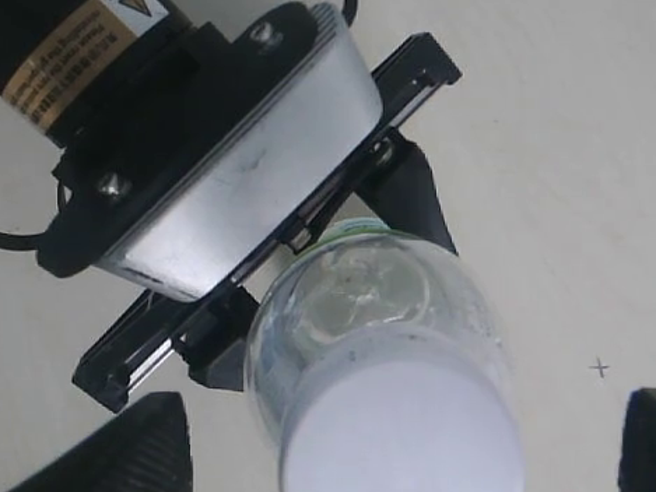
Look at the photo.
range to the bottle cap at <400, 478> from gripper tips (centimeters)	0.9
